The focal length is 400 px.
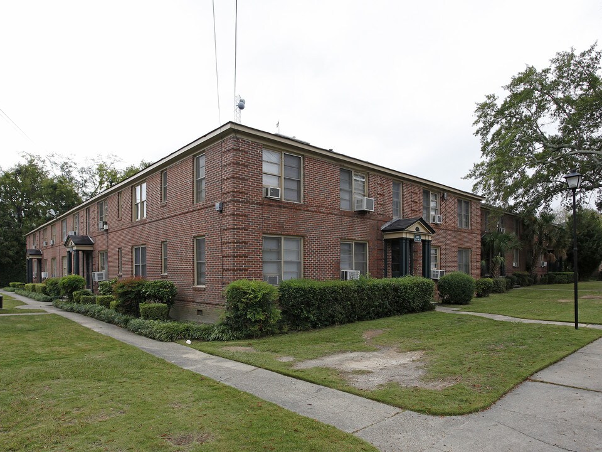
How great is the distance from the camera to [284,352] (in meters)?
8.25

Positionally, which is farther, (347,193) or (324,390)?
(347,193)

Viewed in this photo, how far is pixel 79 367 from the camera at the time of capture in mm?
7090

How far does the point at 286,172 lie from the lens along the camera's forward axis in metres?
12.8

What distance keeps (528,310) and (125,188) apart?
57.0ft

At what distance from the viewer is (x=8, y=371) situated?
682 centimetres

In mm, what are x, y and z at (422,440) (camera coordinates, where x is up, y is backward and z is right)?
(-2189, -4081, 1240)

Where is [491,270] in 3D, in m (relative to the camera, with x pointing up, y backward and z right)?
(-2.84, -25.67, 12.25)

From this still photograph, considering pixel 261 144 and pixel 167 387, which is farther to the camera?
pixel 261 144

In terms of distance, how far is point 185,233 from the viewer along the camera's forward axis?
13.3 meters

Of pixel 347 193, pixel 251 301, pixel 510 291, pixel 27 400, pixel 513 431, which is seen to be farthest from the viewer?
pixel 510 291

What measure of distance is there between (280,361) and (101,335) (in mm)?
5978

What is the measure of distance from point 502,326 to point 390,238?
18.4 feet

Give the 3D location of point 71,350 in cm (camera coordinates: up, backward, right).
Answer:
(-269, -867, -497)

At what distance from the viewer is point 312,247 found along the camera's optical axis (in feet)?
42.9

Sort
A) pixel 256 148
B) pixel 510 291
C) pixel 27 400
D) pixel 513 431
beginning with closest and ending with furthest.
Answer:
pixel 513 431 → pixel 27 400 → pixel 256 148 → pixel 510 291

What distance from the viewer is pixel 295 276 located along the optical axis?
1261cm

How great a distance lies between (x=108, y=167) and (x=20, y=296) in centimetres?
2694

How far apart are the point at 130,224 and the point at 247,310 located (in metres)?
9.97

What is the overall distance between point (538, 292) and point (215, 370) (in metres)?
22.2

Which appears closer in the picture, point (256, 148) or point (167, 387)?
point (167, 387)

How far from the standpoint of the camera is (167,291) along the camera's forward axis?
12939 mm

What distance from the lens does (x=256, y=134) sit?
38.1ft
